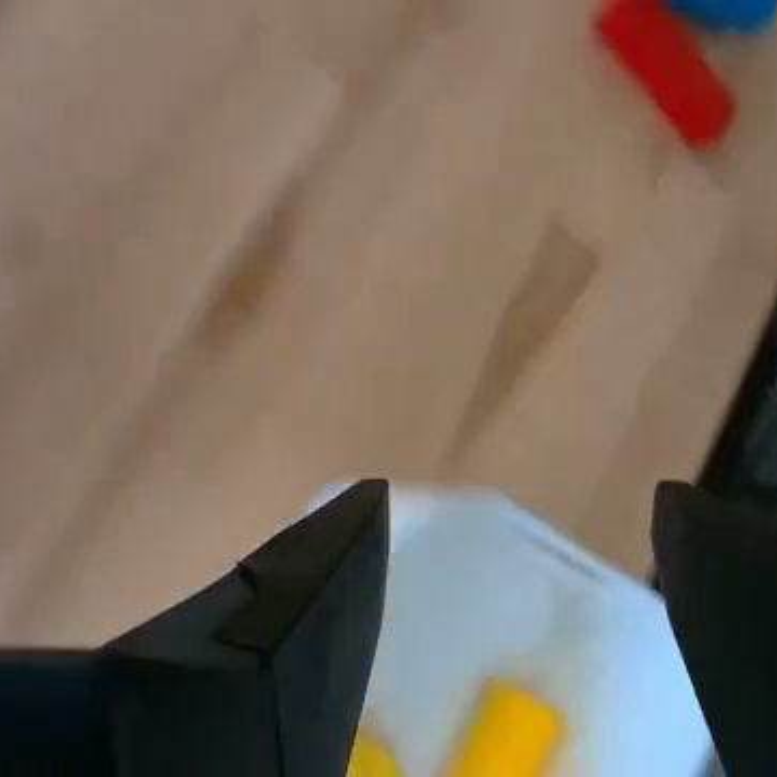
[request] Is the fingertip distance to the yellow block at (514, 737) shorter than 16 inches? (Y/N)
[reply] Y
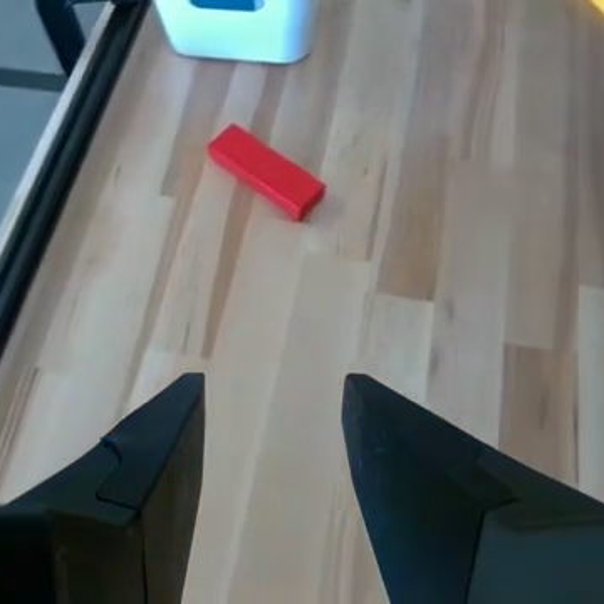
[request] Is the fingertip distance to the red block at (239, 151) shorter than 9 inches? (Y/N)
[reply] N
